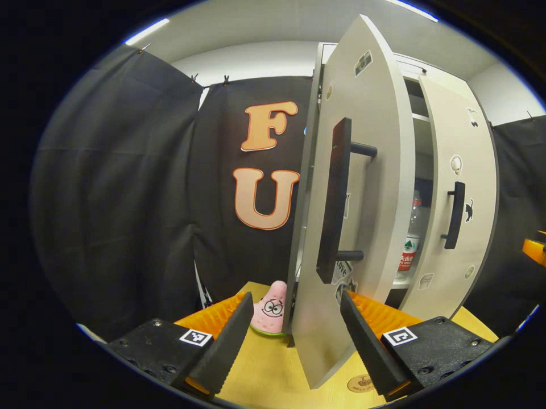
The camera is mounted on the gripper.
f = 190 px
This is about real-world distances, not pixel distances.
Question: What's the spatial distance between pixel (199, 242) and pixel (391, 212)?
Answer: 96.6 cm.

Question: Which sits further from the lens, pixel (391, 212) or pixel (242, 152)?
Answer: Pixel (242, 152).

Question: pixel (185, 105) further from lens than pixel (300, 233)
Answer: Yep.

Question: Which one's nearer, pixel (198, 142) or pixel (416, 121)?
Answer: Pixel (416, 121).

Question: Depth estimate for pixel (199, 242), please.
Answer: 90.9 cm.

